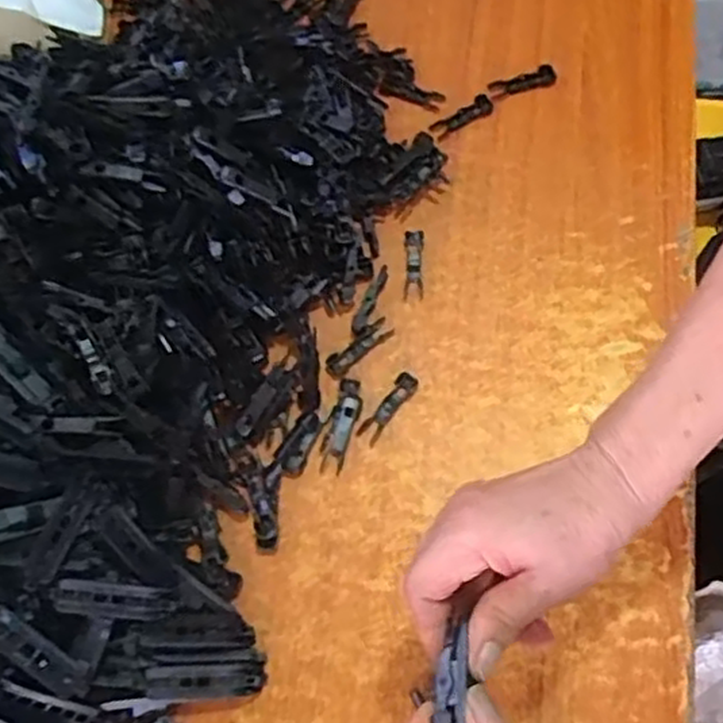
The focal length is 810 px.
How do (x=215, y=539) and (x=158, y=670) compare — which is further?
(x=215, y=539)

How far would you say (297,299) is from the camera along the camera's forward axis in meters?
0.58

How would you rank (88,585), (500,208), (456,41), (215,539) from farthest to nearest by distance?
(456,41) → (500,208) → (215,539) → (88,585)

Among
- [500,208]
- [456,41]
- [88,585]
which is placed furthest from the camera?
[456,41]

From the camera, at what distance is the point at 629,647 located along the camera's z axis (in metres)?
0.50

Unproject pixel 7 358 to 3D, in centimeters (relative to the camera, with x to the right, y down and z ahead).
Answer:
(-21.6, -0.2, 50.2)

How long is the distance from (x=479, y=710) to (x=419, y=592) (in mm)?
56

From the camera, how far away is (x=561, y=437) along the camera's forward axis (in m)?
0.55

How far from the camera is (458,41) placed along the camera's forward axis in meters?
0.68

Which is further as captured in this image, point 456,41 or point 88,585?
point 456,41

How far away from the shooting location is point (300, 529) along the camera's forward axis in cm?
53.9

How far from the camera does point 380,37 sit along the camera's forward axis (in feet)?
2.22

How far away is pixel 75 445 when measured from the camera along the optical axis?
0.50 metres

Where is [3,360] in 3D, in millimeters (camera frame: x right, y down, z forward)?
(-219, -1, 503)

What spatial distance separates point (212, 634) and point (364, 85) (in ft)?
1.40

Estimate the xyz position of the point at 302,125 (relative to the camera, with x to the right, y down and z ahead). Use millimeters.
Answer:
(-43, -172, 590)

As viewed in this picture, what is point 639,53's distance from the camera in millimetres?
662

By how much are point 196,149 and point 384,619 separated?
13.00 inches

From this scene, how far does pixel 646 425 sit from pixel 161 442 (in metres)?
0.30

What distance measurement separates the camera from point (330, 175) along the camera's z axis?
23.26 inches

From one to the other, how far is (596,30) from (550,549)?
0.49 metres

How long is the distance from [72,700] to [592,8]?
0.65 m
